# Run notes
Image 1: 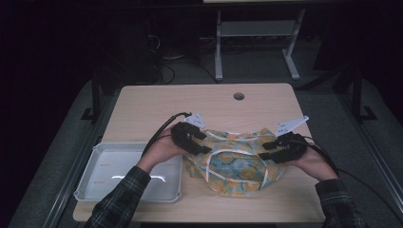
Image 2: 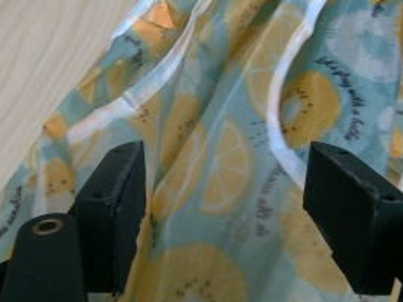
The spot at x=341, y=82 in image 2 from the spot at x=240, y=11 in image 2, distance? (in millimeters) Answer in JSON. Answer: {"result_mm": 72}
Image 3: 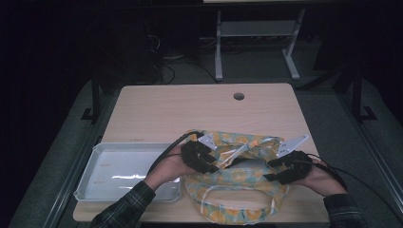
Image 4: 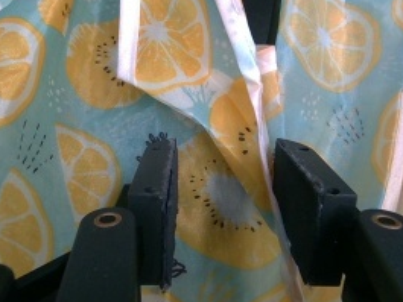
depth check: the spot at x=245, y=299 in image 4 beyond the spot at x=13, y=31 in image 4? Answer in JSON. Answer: {"result": false}
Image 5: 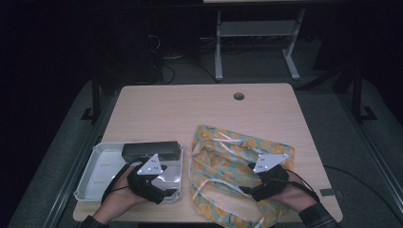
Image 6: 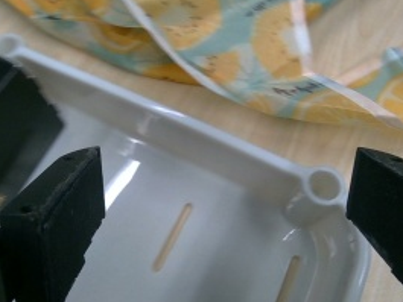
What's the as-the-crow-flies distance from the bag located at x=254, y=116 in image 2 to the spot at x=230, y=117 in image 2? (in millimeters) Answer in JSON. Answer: {"result_mm": 12}
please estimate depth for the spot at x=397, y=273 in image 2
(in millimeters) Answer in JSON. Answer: {"result_mm": 73}
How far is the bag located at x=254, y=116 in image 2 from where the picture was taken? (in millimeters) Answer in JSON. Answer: {"result_mm": 157}
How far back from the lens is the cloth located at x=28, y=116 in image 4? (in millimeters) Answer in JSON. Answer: {"result_mm": 121}
